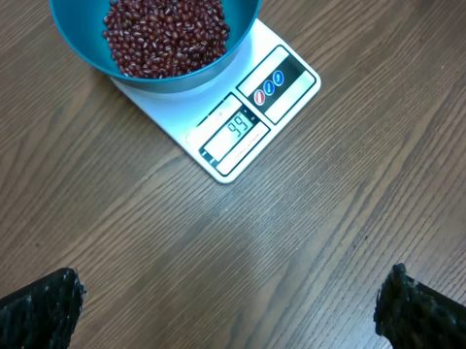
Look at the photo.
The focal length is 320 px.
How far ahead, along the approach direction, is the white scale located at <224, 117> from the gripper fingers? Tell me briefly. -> 23.6 cm from the fingertips.
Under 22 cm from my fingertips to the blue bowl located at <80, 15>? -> No.
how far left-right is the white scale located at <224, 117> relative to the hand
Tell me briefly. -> It's 1.1 cm to the left.
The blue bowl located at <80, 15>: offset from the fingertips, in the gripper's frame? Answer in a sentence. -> Move the gripper 13.3 cm to the left, 7.8 cm up and 23.0 cm forward.
